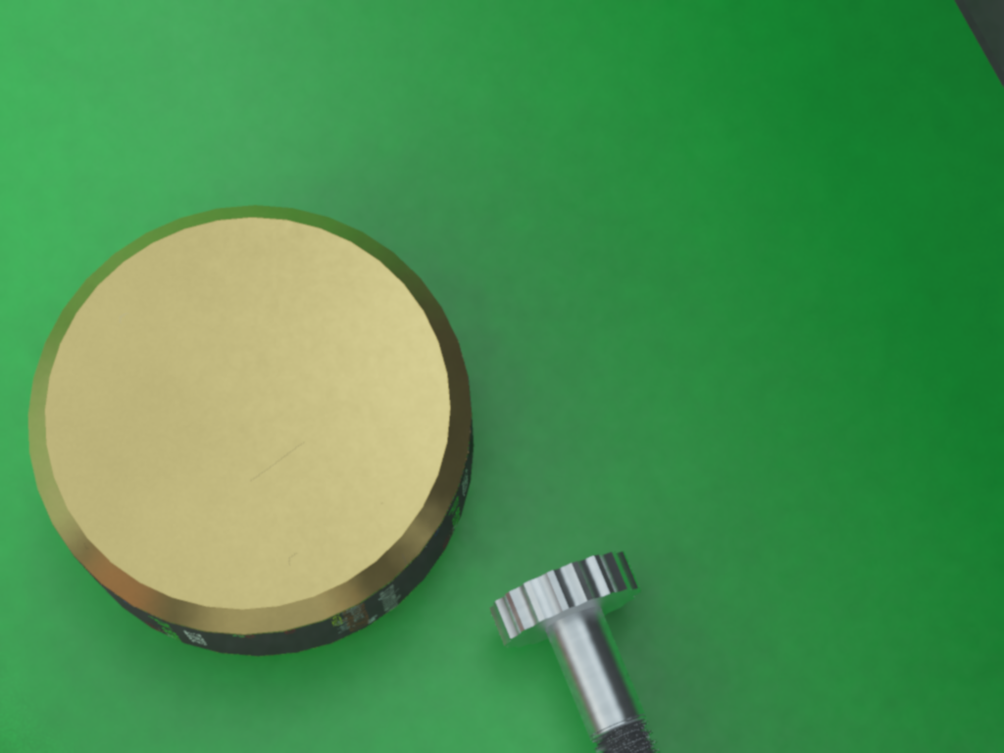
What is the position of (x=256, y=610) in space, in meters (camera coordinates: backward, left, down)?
(-0.438, 0.046, 0.043)

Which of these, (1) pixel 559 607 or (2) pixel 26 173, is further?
(2) pixel 26 173

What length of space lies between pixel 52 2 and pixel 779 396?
17.8 centimetres

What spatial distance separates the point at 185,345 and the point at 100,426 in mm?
22

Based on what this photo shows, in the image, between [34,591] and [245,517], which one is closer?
[245,517]

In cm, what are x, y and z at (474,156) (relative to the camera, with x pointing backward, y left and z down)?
(-49.9, 0.6, -4.7)

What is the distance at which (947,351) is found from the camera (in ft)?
1.598

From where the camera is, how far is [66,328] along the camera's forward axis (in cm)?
45.3

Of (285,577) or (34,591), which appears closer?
(285,577)

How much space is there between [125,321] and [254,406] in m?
0.030

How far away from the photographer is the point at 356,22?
1.664 ft

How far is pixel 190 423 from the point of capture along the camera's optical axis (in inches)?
17.60

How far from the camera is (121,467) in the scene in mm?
445

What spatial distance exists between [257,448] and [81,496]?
0.112 ft

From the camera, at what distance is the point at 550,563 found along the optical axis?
0.475m

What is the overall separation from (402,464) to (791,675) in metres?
0.091

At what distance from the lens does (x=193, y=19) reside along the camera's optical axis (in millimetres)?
507

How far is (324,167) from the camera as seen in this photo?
49.8 cm

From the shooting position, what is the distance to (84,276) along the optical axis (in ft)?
1.614

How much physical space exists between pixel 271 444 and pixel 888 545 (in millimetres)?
127

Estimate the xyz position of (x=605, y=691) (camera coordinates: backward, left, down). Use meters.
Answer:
(-0.448, -0.020, 0.060)
